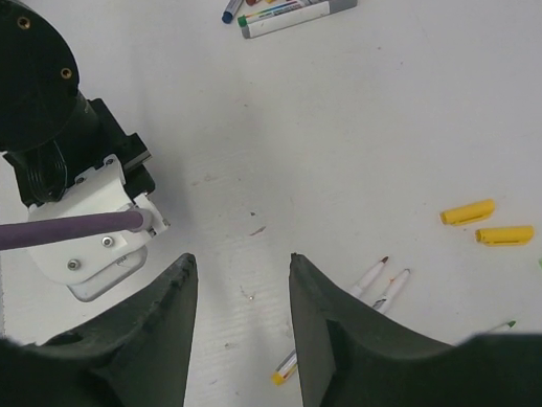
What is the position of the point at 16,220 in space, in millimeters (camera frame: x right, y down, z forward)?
(-237, 15, 363)

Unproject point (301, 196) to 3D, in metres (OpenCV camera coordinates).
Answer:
(0.027, -0.006, 0.363)

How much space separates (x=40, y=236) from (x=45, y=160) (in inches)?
4.74

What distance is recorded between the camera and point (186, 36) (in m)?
0.426

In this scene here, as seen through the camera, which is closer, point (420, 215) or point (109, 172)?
point (109, 172)

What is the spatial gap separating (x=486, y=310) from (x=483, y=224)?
0.071 meters

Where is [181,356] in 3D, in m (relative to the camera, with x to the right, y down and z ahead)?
(-0.025, 0.042, 0.110)

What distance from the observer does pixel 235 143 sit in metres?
0.382

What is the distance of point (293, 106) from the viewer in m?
0.394

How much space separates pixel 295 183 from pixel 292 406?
183 mm

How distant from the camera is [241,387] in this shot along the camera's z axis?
1.021 feet

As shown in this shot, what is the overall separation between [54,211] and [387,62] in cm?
33.3

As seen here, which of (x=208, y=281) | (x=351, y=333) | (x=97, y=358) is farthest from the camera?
(x=208, y=281)

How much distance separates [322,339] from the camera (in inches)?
3.34

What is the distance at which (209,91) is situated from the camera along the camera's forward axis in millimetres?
402

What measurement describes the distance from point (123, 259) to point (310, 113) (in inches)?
9.75

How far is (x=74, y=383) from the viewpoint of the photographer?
1.82 inches

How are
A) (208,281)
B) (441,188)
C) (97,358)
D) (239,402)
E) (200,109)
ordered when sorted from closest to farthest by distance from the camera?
1. (97,358)
2. (239,402)
3. (208,281)
4. (441,188)
5. (200,109)

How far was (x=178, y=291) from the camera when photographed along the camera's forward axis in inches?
4.16

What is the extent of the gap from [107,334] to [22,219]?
35.0 cm

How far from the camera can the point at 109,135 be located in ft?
0.825

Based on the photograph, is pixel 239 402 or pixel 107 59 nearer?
pixel 239 402

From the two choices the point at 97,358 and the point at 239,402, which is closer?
the point at 97,358
